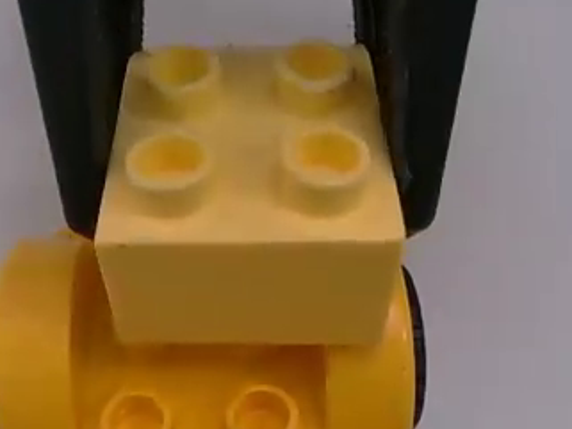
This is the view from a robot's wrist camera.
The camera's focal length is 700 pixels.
How far does the pale yellow four-stud block at (x=250, y=219) sit from the rounded fenders at (x=31, y=355)? Tell me briefly.
Answer:
Straight line: 1.4 inches.
What distance is the rounded fenders at (x=31, y=355) from the camera at? Answer in a sentence.
Answer:
Its depth is about 3.4 inches.
Could you estimate how far pixel (x=118, y=95) is from the camera? Tell me briefly.
Answer:
3.4 inches.
Given pixel (x=544, y=323) and the pale yellow four-stud block at (x=250, y=219), return the one farther from the camera. Answer in a sentence.
Answer:
Pixel (x=544, y=323) is the more distant one.
What distance separates pixel (x=319, y=355) from the camera? Tell me briefly.
Answer:
Roughly 3.8 inches from the viewpoint.
Can you estimate how far pixel (x=319, y=355) is from pixel (x=544, y=323)? Answer in a sentence.
Answer:
I get 2.0 inches.
